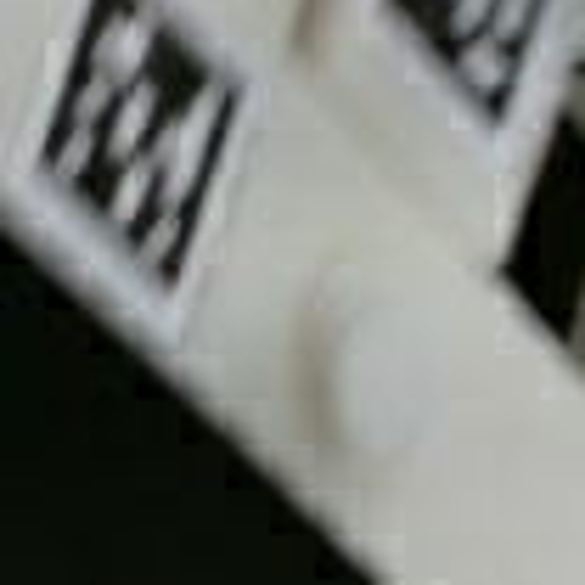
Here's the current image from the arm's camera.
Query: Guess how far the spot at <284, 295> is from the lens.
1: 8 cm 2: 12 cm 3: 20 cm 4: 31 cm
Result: 2
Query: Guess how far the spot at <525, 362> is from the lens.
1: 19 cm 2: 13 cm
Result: 2
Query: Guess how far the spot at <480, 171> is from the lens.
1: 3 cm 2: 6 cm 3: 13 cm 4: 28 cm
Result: 3
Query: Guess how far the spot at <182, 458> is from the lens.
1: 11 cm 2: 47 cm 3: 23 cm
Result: 3
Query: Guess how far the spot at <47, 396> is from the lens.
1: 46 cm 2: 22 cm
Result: 2
